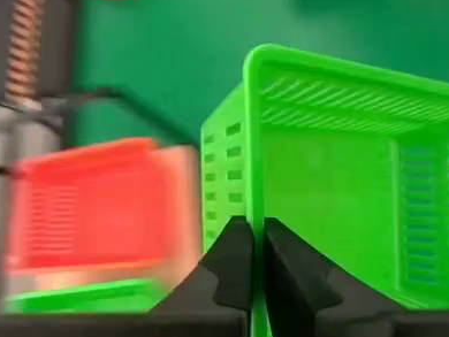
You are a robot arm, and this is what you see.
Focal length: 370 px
How much is the width of the red-orange basket at (91, 213)? Reply in plain English.
I'd say 6.2 inches.
I want to know how far the red-orange basket at (91, 213) is from the green basket at (357, 150). Reply in plain English.
It's about 11.4 inches.
At what distance from the camera does the red-orange basket at (91, 213) appear? Reply in plain English.
15.2 inches, roughly.
